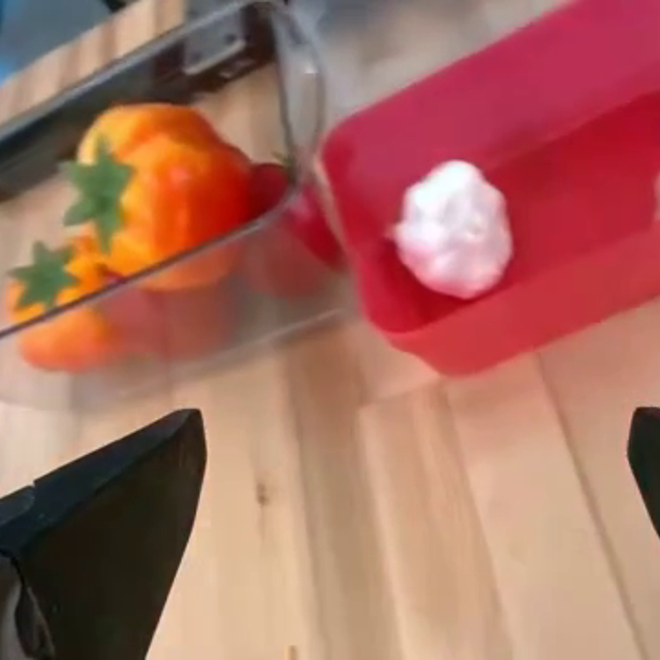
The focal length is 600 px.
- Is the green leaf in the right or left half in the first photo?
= left
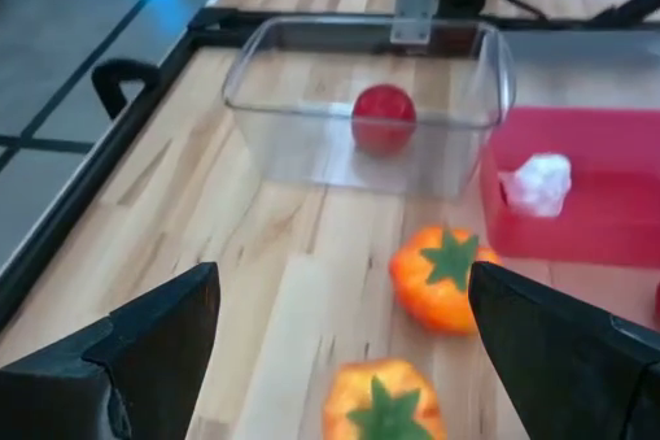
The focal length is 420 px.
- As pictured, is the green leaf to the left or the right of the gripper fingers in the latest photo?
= right
